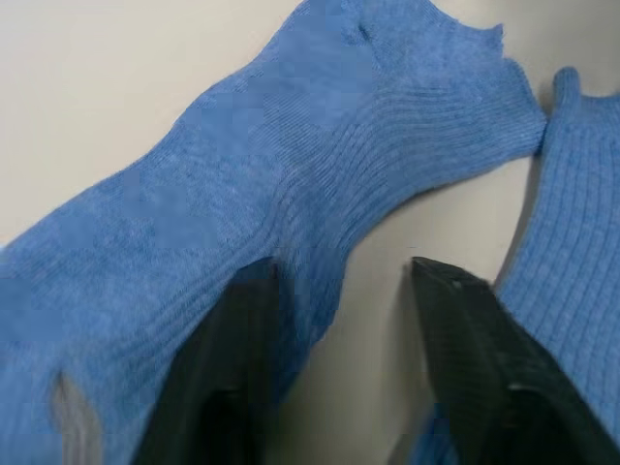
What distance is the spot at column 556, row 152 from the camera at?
115mm.

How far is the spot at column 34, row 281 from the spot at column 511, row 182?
140mm.

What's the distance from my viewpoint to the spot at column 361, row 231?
103mm.

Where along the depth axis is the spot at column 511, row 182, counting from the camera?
124mm.

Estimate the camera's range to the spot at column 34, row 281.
92mm.

